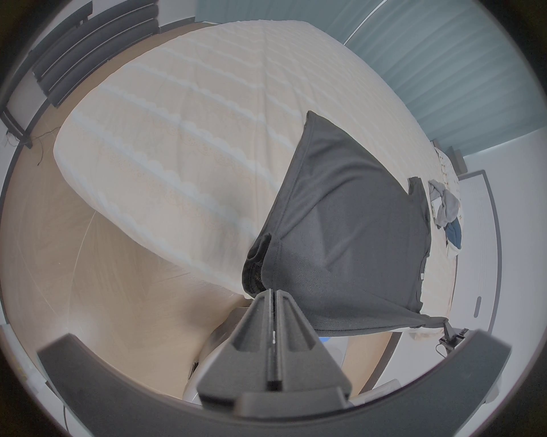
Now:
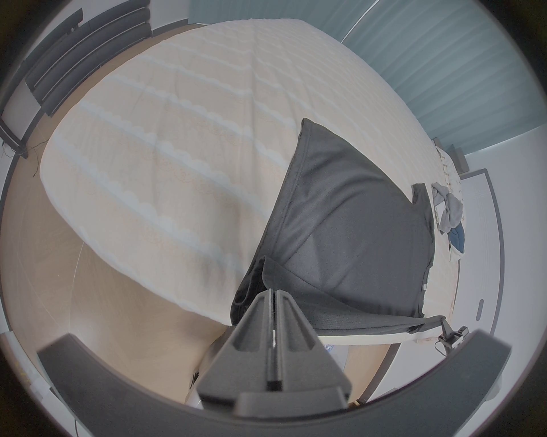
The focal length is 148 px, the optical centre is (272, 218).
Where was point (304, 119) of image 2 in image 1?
[309, 112]
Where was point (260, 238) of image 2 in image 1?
[271, 206]
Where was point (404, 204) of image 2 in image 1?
[400, 193]
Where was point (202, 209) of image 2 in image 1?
[221, 178]
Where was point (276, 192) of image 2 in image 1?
[285, 169]
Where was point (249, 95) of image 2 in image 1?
[261, 88]
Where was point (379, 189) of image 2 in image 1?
[376, 176]
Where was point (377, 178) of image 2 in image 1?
[375, 167]
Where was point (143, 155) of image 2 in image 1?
[168, 131]
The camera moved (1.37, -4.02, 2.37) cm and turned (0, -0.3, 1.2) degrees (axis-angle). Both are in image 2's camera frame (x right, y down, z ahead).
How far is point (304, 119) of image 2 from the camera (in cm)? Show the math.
In image 1: (309, 112)
Lens distortion: too large to triangulate
Estimated depth ≈ 23.0 cm
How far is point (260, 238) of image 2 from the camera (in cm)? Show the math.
In image 1: (271, 206)
Lens distortion: small
Corrected for the turn = (271, 206) rotated by (0, 0.3, -1.2) degrees = (272, 206)
Parallax in y = 206 - 238 = -32 px
Pixels from centre = 206 - 218 = -12 px
Depth = (focal length × move down - pixels from centre × move ahead) / parallax = (148 × (-4.02) - (-12) × 2.37) / (-32) = (-594.96 - (-28.44)) / (-32) = -566.52 / (-32) = 17.7 cm
